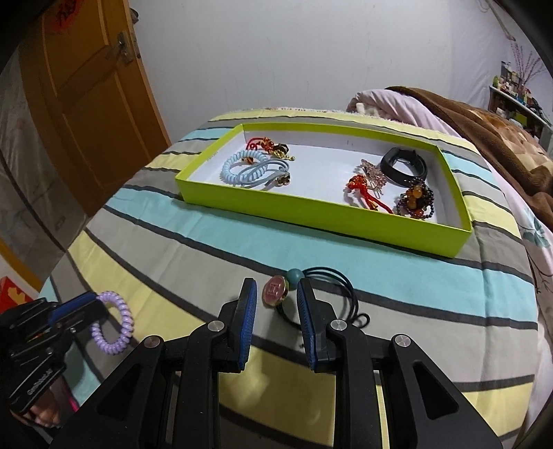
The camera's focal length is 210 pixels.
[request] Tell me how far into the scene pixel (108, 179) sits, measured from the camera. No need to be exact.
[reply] Measured from the camera, pixel (108, 179) is 40 inches away.
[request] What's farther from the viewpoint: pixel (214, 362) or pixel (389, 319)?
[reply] Out of pixel (214, 362) and pixel (389, 319), the one further from the camera is pixel (389, 319).
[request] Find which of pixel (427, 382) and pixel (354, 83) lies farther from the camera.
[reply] In this photo, of pixel (427, 382) and pixel (354, 83), the more distant one is pixel (354, 83).
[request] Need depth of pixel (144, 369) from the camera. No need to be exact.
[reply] Pixel (144, 369) sits 2 inches from the camera.
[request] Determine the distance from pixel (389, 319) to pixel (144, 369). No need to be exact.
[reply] distance from pixel (389, 319) to pixel (144, 369) is roughly 5 inches
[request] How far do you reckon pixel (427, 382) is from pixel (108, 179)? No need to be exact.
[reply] The direct distance between pixel (427, 382) and pixel (108, 179) works out to 60 inches.
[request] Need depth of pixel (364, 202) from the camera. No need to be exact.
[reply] Pixel (364, 202) has a depth from the camera of 7 inches.
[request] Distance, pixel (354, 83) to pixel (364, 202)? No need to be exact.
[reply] Pixel (364, 202) lies at a distance from pixel (354, 83) of about 51 inches.
